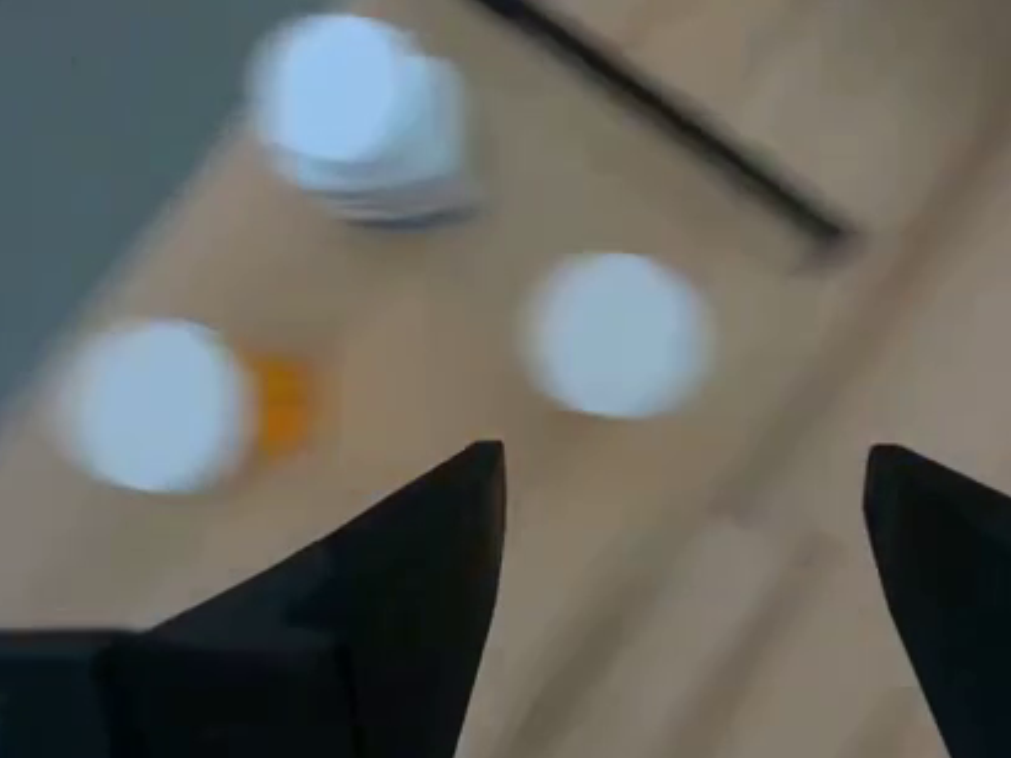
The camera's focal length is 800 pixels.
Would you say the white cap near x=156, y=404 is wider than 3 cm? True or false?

True.

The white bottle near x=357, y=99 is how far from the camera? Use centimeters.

19.7 cm.

